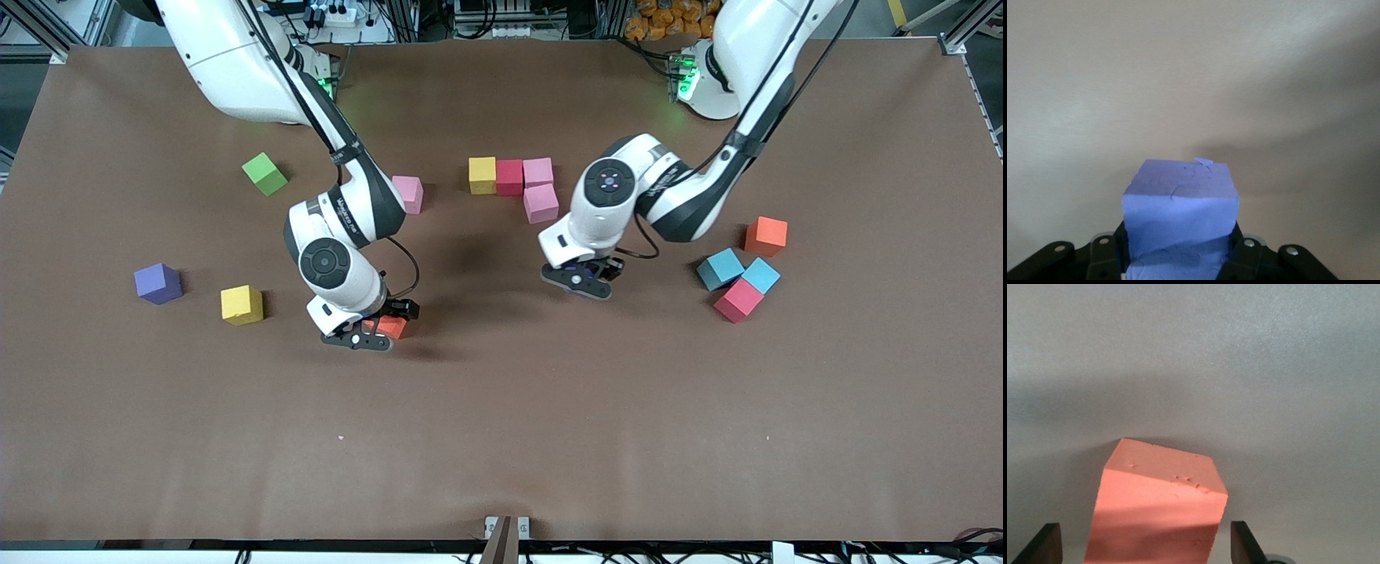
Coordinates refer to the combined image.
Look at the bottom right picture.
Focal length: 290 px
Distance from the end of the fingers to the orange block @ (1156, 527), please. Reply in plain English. 2.4cm in a straight line.
